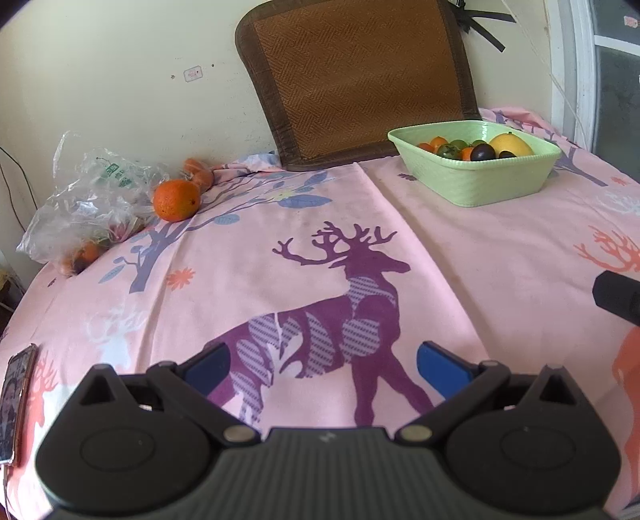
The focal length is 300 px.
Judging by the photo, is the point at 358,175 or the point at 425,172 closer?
the point at 425,172

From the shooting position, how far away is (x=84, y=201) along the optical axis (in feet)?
1.22

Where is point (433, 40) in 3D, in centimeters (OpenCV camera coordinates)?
(18.7, -41.5, 37.9)

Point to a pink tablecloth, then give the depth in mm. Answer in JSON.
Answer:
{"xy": [460, 248], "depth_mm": 224}

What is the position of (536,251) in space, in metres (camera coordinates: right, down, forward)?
(0.174, -0.020, 0.203)

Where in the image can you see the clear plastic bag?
(84, 196)

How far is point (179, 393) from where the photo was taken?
0.235ft

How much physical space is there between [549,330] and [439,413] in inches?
5.73

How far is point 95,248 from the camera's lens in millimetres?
369

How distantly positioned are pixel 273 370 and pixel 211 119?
48.2 cm

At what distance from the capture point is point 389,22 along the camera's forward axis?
36.2cm

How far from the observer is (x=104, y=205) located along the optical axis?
384mm

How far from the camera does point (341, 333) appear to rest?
7.36 inches

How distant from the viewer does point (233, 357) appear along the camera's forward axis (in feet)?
0.61

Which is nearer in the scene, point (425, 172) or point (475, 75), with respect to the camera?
point (425, 172)

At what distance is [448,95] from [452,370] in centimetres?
53.3

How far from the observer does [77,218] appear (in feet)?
1.20

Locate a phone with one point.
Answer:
[16,400]

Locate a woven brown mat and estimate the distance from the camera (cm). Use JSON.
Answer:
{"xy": [360, 80], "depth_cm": 43.0}

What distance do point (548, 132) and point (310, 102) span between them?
0.48m

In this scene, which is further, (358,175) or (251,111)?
(251,111)
